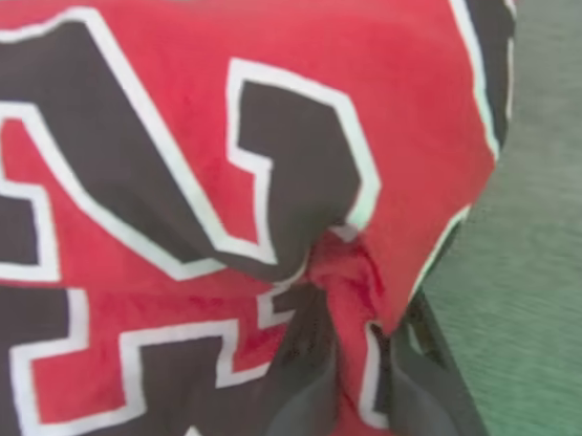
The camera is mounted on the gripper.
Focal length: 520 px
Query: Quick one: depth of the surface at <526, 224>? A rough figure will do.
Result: 114 mm
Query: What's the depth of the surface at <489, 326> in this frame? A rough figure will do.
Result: 114 mm
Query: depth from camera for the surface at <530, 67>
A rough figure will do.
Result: 118 mm
